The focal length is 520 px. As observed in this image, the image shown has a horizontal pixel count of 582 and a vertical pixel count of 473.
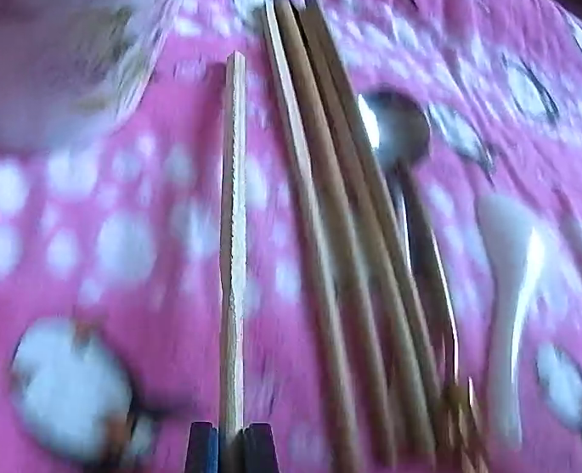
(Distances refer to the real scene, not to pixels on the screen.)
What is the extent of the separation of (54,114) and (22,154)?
0.069ft

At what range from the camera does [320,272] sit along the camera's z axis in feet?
0.581

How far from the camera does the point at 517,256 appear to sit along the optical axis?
224 millimetres

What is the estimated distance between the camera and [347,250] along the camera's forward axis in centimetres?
18.8

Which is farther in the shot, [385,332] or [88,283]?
[385,332]

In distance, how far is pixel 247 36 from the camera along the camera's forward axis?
0.245 metres

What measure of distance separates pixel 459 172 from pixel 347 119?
0.067 m

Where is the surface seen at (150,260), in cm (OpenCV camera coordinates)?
(-4.3, 0.7, 15.6)

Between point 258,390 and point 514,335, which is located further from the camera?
point 514,335

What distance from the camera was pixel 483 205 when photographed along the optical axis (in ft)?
0.785

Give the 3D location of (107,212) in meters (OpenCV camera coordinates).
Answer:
(-0.058, -0.009, 0.160)

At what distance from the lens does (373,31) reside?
0.292 metres

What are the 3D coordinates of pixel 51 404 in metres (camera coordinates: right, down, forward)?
(-0.061, 0.042, 0.119)

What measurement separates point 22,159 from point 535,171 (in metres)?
0.268

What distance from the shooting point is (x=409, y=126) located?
0.229m

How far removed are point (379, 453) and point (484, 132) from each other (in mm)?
204

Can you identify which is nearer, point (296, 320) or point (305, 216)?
point (296, 320)

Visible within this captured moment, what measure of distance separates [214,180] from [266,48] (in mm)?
95

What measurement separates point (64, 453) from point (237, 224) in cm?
8.8

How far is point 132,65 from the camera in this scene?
157 mm

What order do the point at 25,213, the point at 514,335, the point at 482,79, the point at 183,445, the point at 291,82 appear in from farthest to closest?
the point at 482,79, the point at 291,82, the point at 514,335, the point at 25,213, the point at 183,445

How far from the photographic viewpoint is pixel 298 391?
0.150 m

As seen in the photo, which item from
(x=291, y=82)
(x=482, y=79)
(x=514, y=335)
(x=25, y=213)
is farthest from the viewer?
(x=482, y=79)
